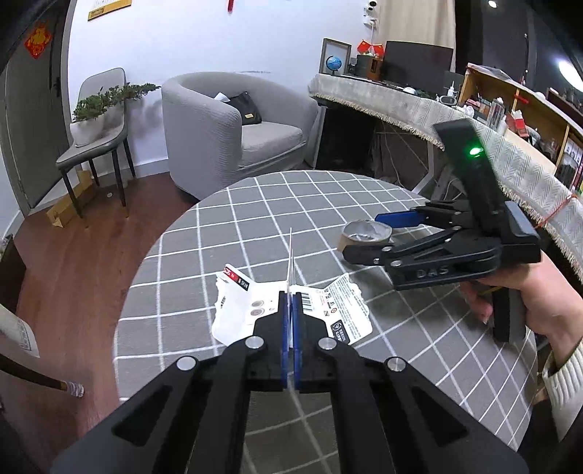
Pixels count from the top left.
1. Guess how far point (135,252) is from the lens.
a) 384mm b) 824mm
b)
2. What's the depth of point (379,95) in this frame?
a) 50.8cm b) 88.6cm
b)
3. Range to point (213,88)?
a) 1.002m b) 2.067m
a)
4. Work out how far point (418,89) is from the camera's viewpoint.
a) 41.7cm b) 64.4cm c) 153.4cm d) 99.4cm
d)
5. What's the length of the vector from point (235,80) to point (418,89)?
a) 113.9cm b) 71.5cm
a)
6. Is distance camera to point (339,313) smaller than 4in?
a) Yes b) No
b)
